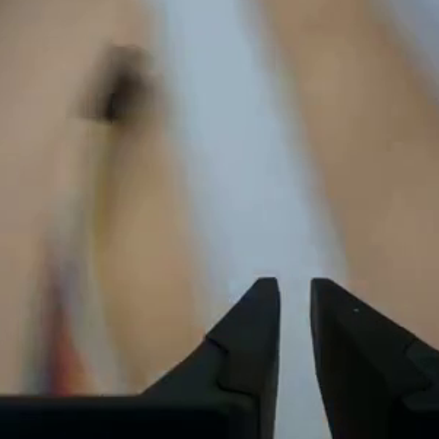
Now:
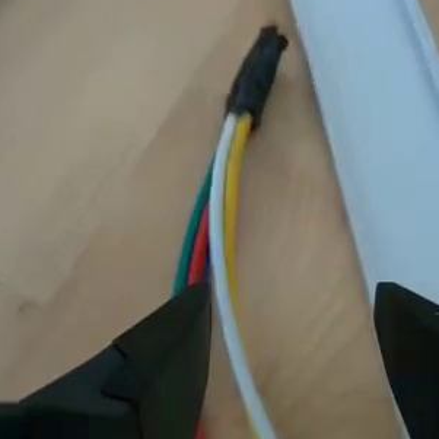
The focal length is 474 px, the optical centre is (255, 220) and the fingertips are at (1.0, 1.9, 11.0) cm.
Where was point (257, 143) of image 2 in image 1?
[127, 141]
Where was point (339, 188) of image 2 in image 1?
[186, 178]
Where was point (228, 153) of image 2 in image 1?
[93, 158]
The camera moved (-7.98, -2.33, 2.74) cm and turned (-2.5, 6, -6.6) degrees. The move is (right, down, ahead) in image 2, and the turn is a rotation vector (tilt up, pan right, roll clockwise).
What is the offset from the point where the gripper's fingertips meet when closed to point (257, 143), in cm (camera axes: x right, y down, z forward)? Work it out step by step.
In image 1: (127, 141)
Lens distortion: small
Without the rotation = (127, 141) rotated by (2.5, -6, 6.6) degrees = (82, 99)
Disparity in x = 82 - 257 = -175 px
Pixels from centre = 82 - 255 = -173 px
Depth = (focal length · move right - pixels from centre · move ahead) / disparity = (474 · (-7.98) - (-173) · 2.74) / (-175) = (-3782.52 - (-474.02)) / (-175) = -3308.5 / (-175) = 18.9 cm
Right of the camera = (x - centre x) · depth / focal length = (257 - 255) · 18.9 / 474 = 0.1 cm
Down from the camera = (y - centre y) · depth / focal length = (143 - 220) · 18.9 / 474 = -3.1 cm
From the fingertips = (right, down, depth) - fingertips = (0.1, -3.1, 18.9) - (1.0, 1.9, 11.0) = (-0.9, -5.0, 7.9) cm
Between the fingers? no
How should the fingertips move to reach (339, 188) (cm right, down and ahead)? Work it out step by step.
In image 1: (186, 178)
Lens distortion: small
Without the rotation = (186, 178) rotated by (2.5, -6, 6.6) degrees = (141, 145)
Disparity in x = 141 - 339 = -198 px
Pixels from centre = 141 - 255 = -114 px
Depth = (focal length · move right - pixels from centre · move ahead) / disparity = (474 · (-7.98) - (-114) · 2.74) / (-198) = (-3782.52 - (-312.36)) / (-198) = -3470.16 / (-198) = 17.5 cm
Right of the camera = (x - centre x) · depth / focal length = (339 - 255) · 17.5 / 474 = 3.1 cm
Down from the camera = (y - centre y) · depth / focal length = (188 - 220) · 17.5 / 474 = -1.2 cm
From the fingertips = (right, down, depth) - fingertips = (3.1, -1.2, 17.5) - (1.0, 1.9, 11.0) = (2.1, -3.1, 6.5) cm
Between the fingers? no
